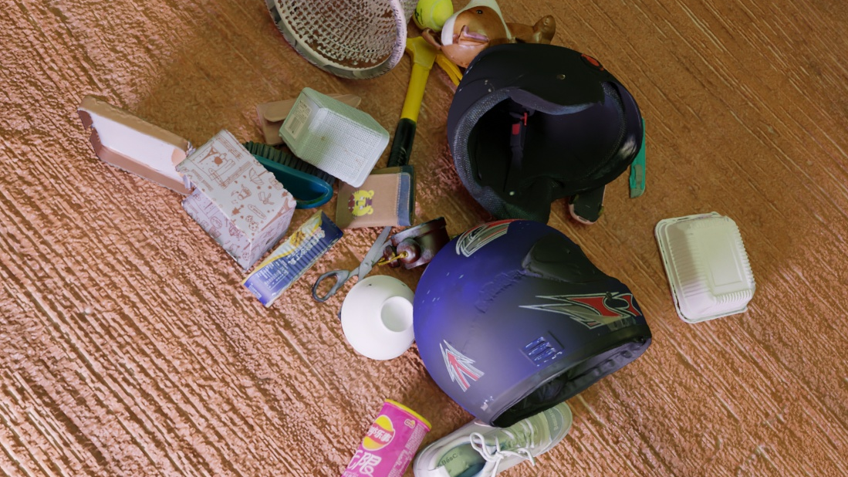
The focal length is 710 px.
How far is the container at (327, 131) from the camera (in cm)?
96.0
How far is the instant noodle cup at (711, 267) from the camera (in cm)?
113.2
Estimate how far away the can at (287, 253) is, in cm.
95.5
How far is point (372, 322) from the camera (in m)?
0.93
